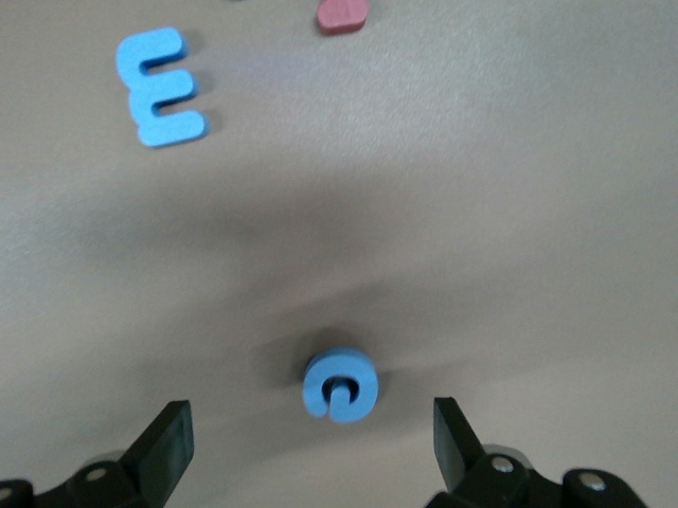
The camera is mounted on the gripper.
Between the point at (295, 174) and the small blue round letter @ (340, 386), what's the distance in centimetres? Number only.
8.9
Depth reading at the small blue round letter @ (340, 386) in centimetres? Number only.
17.1
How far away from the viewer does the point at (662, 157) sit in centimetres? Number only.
15.9
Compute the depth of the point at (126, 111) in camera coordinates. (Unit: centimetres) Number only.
15.0
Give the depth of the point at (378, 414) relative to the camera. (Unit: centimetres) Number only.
18.2
